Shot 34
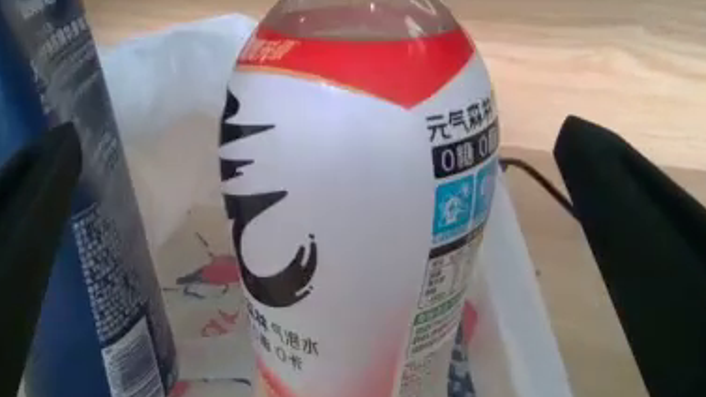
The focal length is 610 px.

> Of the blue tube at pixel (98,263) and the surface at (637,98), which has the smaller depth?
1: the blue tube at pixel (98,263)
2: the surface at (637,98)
1
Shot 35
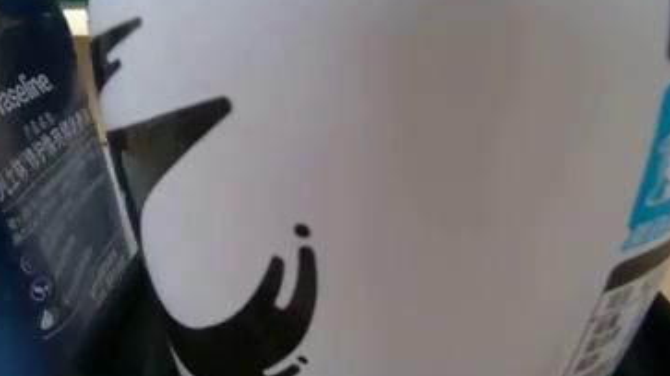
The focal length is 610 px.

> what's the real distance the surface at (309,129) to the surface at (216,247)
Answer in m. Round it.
0.02 m.
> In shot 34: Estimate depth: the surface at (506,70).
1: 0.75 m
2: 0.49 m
2
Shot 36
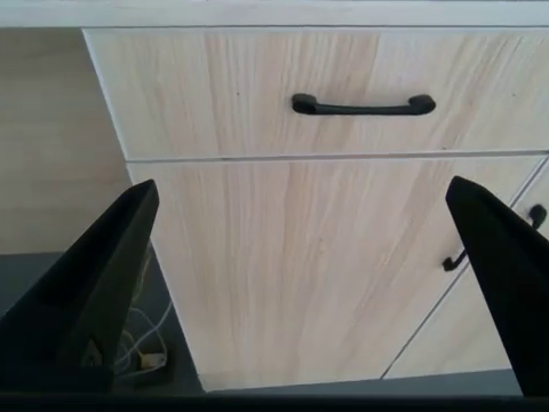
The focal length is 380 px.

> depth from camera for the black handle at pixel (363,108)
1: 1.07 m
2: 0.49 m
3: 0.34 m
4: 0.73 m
3
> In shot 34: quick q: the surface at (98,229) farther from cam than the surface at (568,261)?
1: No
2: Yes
1
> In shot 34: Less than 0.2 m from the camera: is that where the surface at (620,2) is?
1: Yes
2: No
2
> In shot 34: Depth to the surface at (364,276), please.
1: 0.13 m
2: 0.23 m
1
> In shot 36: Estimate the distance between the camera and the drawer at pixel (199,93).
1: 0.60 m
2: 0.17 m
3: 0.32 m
3
